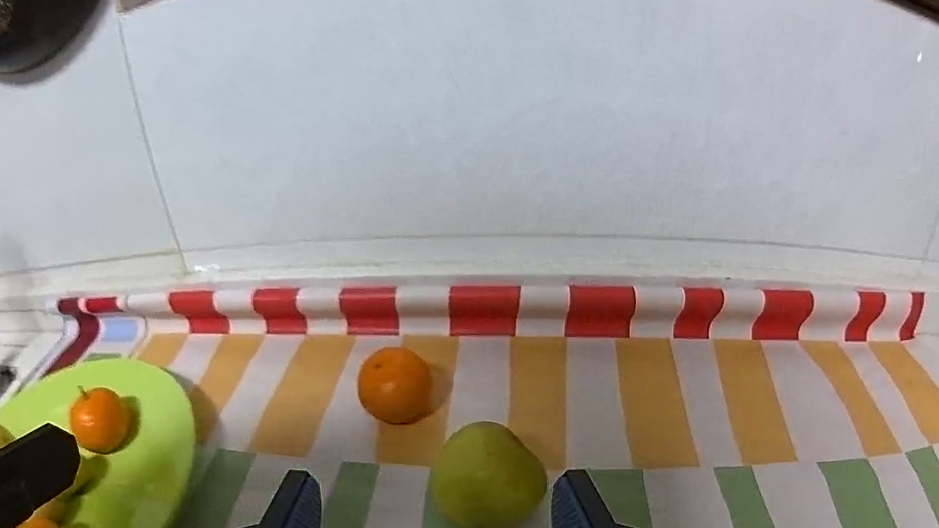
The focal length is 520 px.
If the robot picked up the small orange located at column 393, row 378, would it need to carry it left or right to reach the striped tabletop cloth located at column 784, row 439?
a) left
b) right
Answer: b
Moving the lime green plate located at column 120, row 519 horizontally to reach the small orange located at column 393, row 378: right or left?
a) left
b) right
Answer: b
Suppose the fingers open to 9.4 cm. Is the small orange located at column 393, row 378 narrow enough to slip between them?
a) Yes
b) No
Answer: a
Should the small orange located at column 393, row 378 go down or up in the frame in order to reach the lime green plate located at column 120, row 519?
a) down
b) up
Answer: a
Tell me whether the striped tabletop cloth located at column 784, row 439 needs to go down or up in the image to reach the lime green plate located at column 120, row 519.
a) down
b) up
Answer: a
